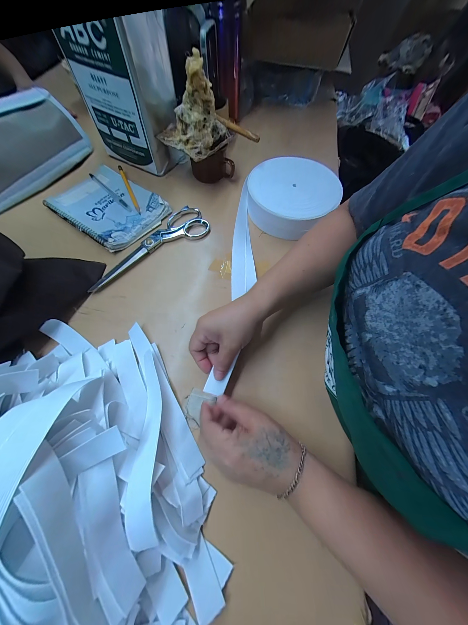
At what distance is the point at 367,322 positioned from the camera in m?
0.17

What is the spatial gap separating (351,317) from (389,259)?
5.9 centimetres

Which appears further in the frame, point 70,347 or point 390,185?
point 70,347

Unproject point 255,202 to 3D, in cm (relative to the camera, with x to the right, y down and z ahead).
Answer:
(3.8, -19.8, 35.7)

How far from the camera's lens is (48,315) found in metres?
0.28

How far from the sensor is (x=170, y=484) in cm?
21.4

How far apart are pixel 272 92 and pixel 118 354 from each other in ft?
2.77

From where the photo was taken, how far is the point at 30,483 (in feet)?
0.48

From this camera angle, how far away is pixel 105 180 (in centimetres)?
41.8

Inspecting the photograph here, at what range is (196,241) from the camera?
38.0 cm

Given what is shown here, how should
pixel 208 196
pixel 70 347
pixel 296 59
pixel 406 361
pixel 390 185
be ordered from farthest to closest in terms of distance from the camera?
pixel 296 59, pixel 208 196, pixel 70 347, pixel 390 185, pixel 406 361

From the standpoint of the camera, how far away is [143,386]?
261mm

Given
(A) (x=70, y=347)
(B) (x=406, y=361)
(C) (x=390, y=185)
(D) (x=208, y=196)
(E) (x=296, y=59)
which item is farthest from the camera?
(E) (x=296, y=59)

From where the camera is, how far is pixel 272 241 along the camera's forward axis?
388 millimetres

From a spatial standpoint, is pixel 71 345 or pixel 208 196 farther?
pixel 208 196

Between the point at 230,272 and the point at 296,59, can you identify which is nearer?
the point at 230,272

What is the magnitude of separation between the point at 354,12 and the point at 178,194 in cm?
58.3

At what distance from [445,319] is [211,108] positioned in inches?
17.80

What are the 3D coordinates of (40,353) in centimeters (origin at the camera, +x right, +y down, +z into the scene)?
(-27.1, 5.8, 27.7)

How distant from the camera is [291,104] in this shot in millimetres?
603

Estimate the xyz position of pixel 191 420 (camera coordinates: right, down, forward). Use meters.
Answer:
(-0.055, 0.139, 0.255)

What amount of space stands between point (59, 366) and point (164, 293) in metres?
0.16

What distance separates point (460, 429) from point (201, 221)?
417 mm
